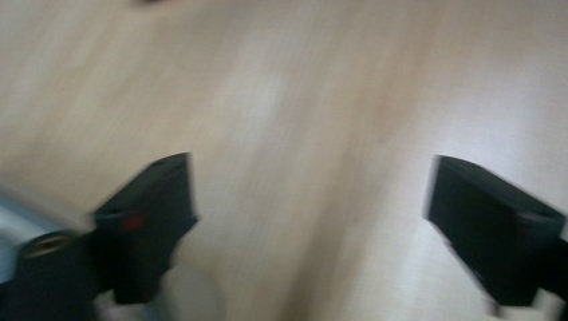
the spot at (18, 38) depth beyond the spot at (89, 306) - 9.4 in
the spot at (186, 265) z-depth - 7.8 in
depth of the spot at (196, 187) - 8.4 in
estimated depth of the spot at (303, 264) - 7.3 in
